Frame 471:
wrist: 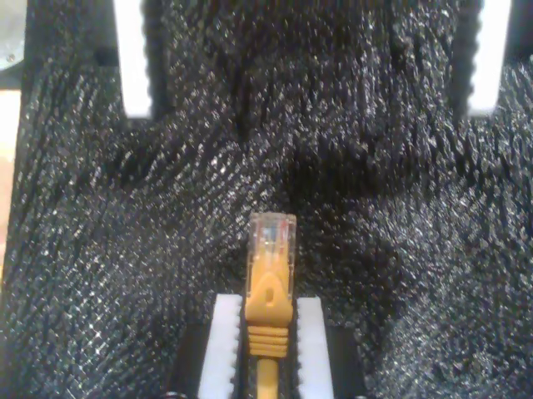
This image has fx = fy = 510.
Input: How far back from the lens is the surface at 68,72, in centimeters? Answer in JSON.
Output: {"value_cm": 43}
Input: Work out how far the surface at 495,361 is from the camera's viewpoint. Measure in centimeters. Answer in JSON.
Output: {"value_cm": 37}
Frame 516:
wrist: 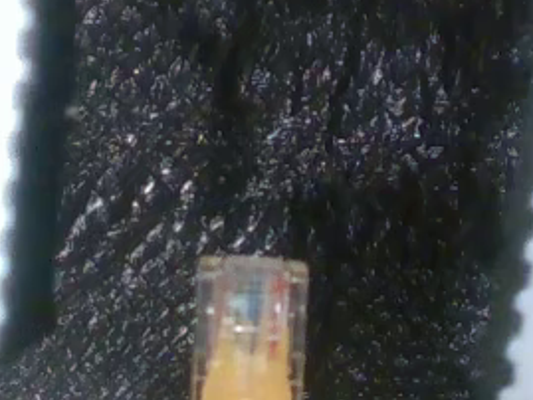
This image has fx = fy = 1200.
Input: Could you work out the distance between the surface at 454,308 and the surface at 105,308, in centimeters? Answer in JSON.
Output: {"value_cm": 12}
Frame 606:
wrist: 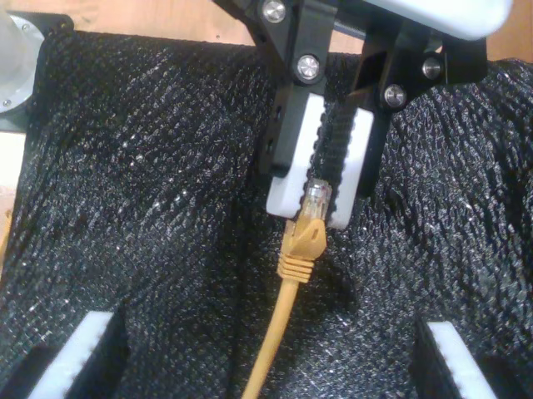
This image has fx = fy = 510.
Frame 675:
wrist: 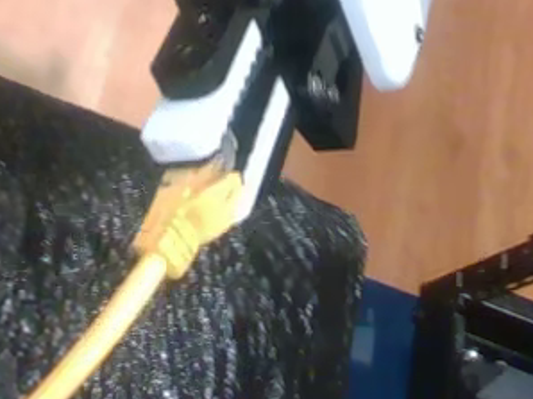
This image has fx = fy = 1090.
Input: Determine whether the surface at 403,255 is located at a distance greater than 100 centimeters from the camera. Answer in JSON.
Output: {"value": true}
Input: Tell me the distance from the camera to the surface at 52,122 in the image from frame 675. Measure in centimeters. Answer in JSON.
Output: {"value_cm": 61}
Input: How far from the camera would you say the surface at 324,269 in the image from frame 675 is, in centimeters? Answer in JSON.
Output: {"value_cm": 68}
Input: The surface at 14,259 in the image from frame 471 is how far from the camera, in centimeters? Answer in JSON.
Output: {"value_cm": 43}
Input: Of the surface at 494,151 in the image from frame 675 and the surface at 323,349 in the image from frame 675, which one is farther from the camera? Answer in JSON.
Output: {"value": "surface at 494,151 in the image from frame 675"}
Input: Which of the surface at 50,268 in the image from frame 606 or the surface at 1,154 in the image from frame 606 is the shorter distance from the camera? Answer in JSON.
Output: {"value": "surface at 50,268 in the image from frame 606"}
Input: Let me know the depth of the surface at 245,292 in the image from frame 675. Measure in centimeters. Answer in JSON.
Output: {"value_cm": 64}
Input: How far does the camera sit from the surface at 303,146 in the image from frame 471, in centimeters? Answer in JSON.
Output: {"value_cm": 40}
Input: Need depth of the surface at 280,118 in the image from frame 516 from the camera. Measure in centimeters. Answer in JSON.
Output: {"value_cm": 42}
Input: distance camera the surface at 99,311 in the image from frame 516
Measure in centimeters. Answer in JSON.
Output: {"value_cm": 42}
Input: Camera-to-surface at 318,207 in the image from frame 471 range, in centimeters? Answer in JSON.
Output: {"value_cm": 39}
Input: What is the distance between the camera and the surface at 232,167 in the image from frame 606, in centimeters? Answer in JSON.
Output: {"value_cm": 48}
